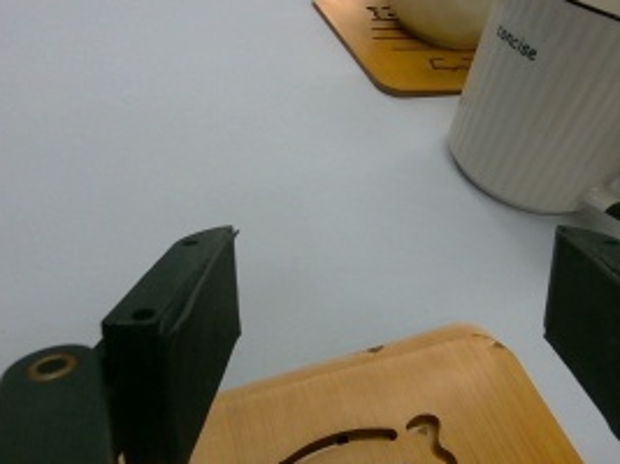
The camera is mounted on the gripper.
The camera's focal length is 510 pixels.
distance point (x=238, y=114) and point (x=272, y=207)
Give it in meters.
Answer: The distance is about 0.07 meters.
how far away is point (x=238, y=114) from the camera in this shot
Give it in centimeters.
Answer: Estimated at 26 centimeters.
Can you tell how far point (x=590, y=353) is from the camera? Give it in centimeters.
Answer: Maybe 9 centimeters.
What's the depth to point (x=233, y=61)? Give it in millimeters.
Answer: Around 299 millimeters.
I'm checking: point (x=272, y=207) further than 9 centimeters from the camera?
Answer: yes
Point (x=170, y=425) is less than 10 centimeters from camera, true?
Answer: yes
